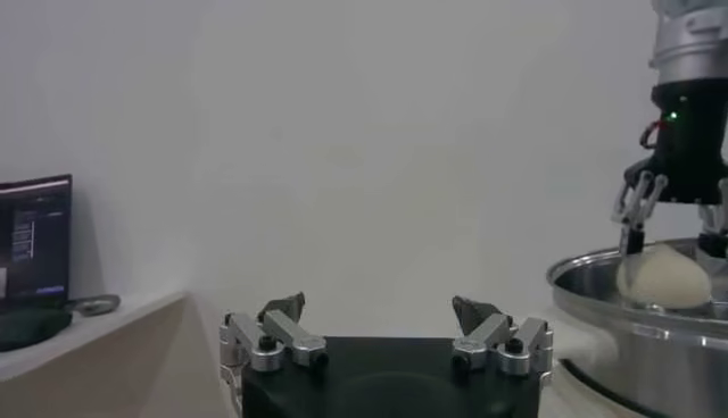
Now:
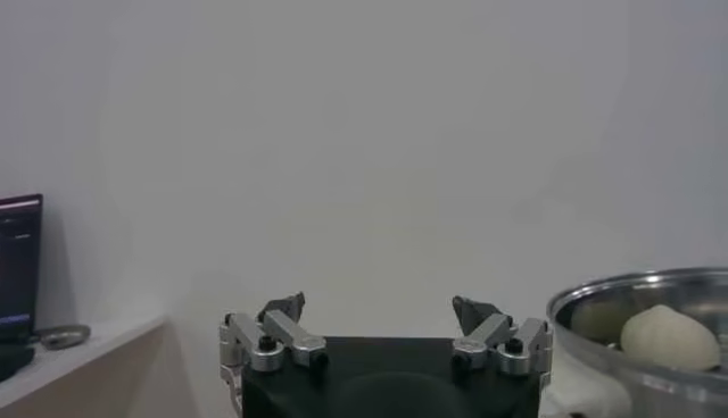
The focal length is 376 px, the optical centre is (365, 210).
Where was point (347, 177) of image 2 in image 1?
[359, 156]
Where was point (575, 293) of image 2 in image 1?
[575, 261]
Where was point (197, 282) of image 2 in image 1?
[216, 257]
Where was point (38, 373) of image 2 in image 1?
[76, 334]
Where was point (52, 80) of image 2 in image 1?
[78, 64]
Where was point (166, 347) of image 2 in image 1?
[188, 318]
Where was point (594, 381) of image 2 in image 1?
[586, 333]
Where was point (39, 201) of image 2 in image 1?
[68, 181]
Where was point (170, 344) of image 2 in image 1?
[191, 315]
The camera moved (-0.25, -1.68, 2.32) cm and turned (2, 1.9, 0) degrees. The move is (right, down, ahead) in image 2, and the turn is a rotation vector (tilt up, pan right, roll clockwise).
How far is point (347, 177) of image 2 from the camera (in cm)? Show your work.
Match in image 1: (359, 156)
Lens distortion: small
With the camera's turn undone = (359, 156) rotated by (-2, -1.9, 0) degrees = (347, 169)
Shift in y = 169 - 177 = -8 px, too small to triangulate
Estimated depth ≈ 65.8 cm
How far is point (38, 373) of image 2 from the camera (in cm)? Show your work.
Match in image 1: (76, 334)
Lens distortion: small
With the camera's turn undone = (76, 334) rotated by (-2, -1.9, 0) degrees = (52, 352)
Shift in y = 352 - 373 = -21 px
Pixels from centre = 352 - 210 = 142 px
Depth = (focal length × move down - pixels from centre × move ahead) / shift = (376 × (-1.68) - 142 × 2.32) / (-21) = (-631.68 - 329.44) / (-21) = -961.12 / (-21) = 45.8 cm
